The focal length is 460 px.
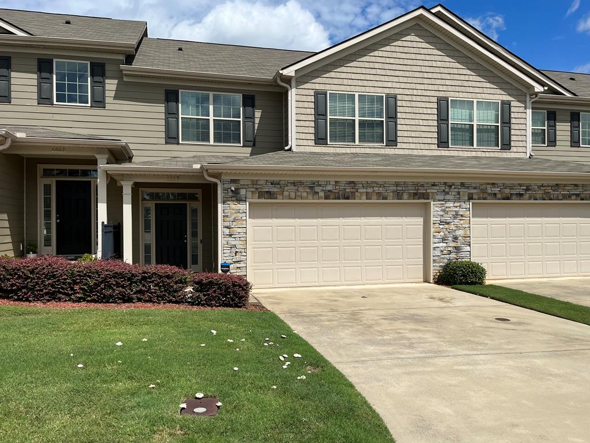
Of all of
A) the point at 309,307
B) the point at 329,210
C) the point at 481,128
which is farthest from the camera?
the point at 481,128

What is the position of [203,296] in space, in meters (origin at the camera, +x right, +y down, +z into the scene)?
(-1.76, 1.44, 8.89)

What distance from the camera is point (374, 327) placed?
24.9ft

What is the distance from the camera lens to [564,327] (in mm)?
7625

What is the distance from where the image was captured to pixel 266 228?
459 inches

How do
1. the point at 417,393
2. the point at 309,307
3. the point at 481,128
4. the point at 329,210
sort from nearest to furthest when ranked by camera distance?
the point at 417,393 → the point at 309,307 → the point at 329,210 → the point at 481,128

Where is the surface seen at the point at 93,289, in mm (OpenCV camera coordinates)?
(-3760, 1261, 8641)

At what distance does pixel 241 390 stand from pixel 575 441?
2877mm

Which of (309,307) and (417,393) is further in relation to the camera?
(309,307)

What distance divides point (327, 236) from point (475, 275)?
400 cm

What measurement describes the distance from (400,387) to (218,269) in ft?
25.3

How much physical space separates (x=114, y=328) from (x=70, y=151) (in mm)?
6186

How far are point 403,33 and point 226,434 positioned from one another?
13.1m

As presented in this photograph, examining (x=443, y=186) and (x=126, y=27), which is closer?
(x=443, y=186)

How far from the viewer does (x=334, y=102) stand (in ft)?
43.9

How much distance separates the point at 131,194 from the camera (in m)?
12.5

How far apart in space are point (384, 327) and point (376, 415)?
3486mm

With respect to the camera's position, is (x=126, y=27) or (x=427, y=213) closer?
(x=427, y=213)

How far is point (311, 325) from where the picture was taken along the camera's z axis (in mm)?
7703

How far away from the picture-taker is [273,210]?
38.3 feet

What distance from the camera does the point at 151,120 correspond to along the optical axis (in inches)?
523

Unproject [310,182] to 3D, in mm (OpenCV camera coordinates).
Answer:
(386, -983, 11727)

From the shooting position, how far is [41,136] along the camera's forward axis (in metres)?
10.8
